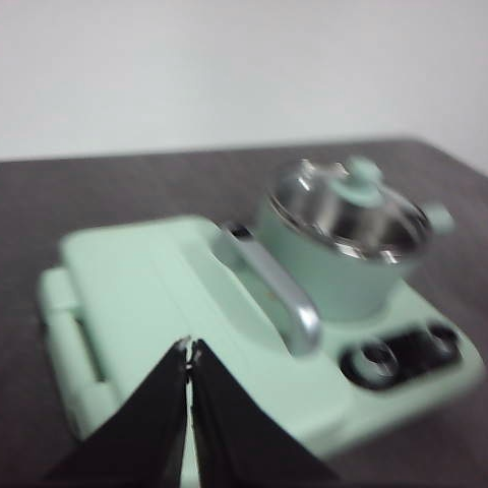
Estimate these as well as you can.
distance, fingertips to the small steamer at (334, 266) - 30.2 cm
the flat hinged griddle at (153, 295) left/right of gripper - Left
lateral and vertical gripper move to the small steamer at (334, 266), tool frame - Right by 12.4 cm, then down by 8.6 cm
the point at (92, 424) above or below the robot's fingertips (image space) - Below
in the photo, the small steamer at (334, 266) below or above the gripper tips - Above
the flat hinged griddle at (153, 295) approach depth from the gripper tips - 24.2 cm
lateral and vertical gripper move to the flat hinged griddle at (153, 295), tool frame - Left by 3.2 cm, then down by 10.4 cm
